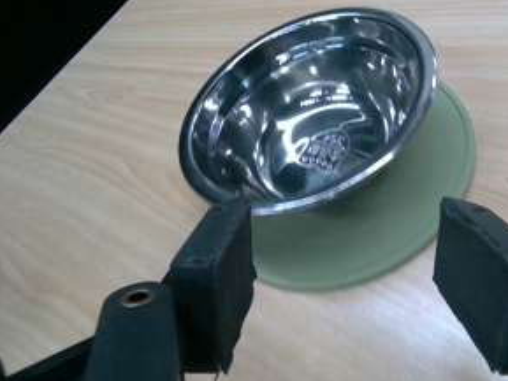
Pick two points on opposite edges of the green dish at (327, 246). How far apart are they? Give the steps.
Real size ≈ 13.0 cm
Opposite edges: (269, 282), (473, 137)
Apparent size = √((473 - 269)² + (282 - 137)²) = 250 px
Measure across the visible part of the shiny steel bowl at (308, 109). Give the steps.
Real size ≈ 13.5 cm
Opposite edges: (189, 182), (428, 40)
Apparent size = √((428 - 189)² + (182 - 40)²) = 278 px
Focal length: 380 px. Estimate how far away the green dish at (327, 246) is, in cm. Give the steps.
Distance from the camera = focal length · real size / apparent size = 380 · 13.0 / 250 = 19.8 cm
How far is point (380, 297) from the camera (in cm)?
17.5
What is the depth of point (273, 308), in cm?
19.2
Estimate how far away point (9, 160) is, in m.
0.394
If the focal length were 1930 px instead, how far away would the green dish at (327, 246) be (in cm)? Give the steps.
Distance from the camera = focal length · real size / apparent size = 1930 · 13.0 / 250 = 100.4 cm
